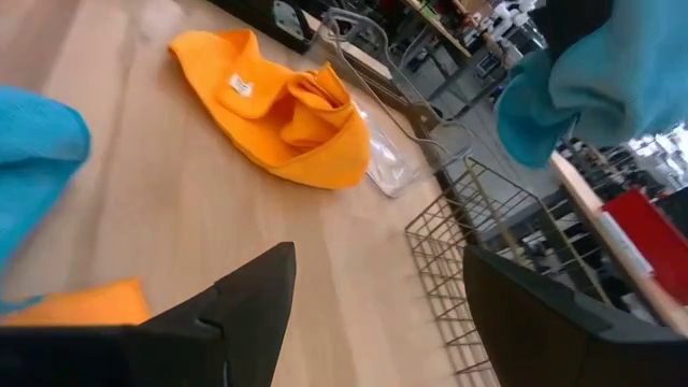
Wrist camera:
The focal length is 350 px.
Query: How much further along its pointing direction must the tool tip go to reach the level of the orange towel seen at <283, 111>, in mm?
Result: 284 mm
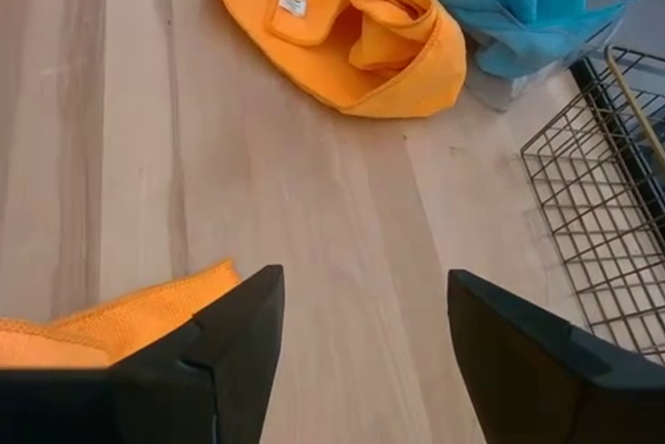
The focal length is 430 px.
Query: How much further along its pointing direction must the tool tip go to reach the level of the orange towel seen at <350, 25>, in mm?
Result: 298 mm
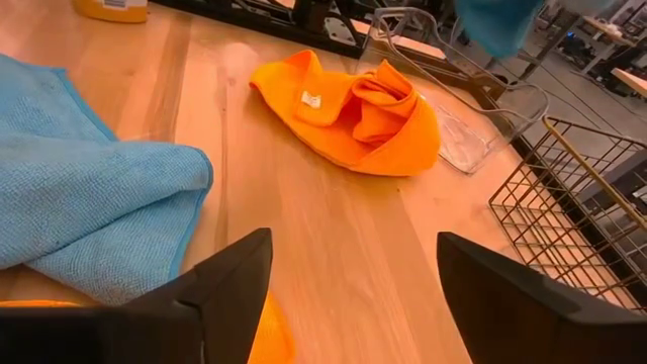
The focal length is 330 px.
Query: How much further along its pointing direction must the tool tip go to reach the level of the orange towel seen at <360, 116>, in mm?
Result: 284 mm
